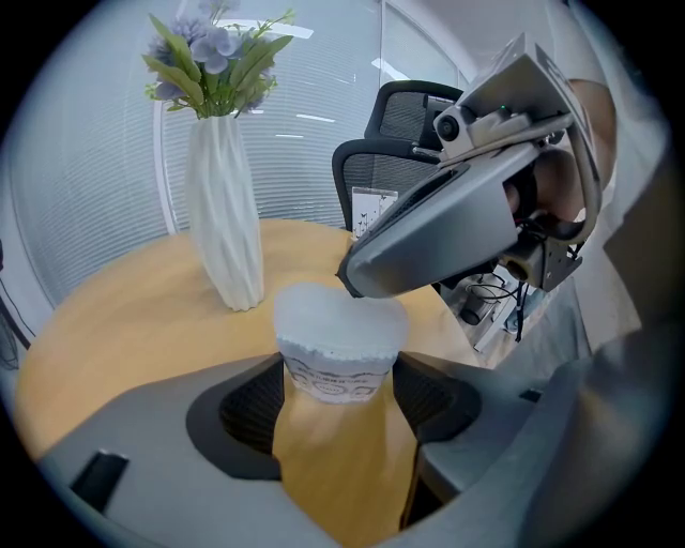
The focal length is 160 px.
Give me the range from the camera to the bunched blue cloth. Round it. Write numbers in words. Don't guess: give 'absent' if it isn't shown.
absent

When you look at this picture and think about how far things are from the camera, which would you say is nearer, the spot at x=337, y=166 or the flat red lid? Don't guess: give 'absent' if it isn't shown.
absent

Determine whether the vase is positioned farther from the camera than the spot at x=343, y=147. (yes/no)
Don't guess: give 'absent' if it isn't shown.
No

